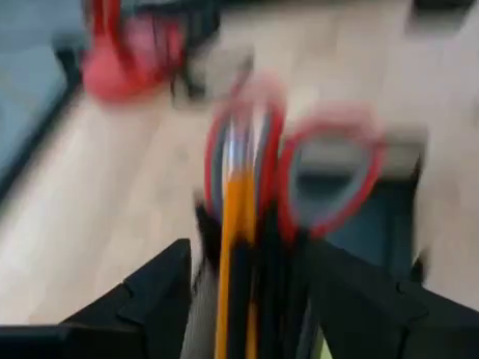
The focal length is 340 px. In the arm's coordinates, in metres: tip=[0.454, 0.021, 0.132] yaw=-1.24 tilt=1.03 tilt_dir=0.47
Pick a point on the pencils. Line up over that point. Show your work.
Pencils: at (232, 239)
Going straight down, the gripper lands at: (245, 248)
Gap right in the image ≈ -0.003 m
Gap up in the image ≈ 0.002 m
Image right, in the arm's axes = (cos(yaw), sin(yaw)) = (cos(-1.24), sin(-1.24)) = (0.325, -0.946)
Image up, in the arm's axes = (-sin(yaw), cos(yaw)) = (0.946, 0.325)
Move = gap right * image right + gap up * image up = -0.003 * (0.325, -0.946) + 0.002 * (0.946, 0.325) = (0.001, 0.003) m
Goal = tip + move = (0.454, 0.021) + (0.001, 0.003) = (0.455, 0.024) m
Distance to move = sqrt(0.001^2 + 0.003^2) = 0.003 m
Lined up before the move (within 0.02 m)? 0.003 < 0.02, so yes
